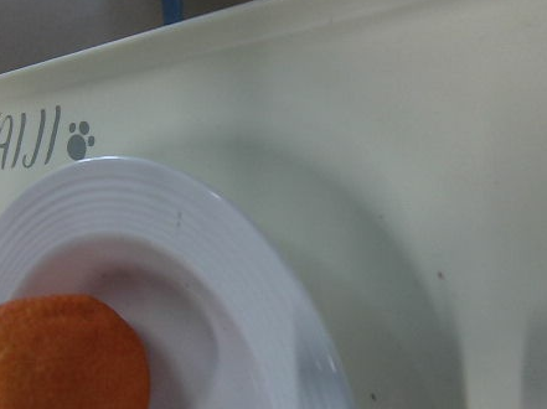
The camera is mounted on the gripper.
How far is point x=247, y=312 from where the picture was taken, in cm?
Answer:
17.9 centimetres
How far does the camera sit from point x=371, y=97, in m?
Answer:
0.201 metres
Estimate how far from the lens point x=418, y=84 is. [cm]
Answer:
19.2 centimetres
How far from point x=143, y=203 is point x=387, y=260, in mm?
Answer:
87 millimetres
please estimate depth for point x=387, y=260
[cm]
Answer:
19.3 centimetres
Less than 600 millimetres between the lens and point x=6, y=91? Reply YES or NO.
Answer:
YES
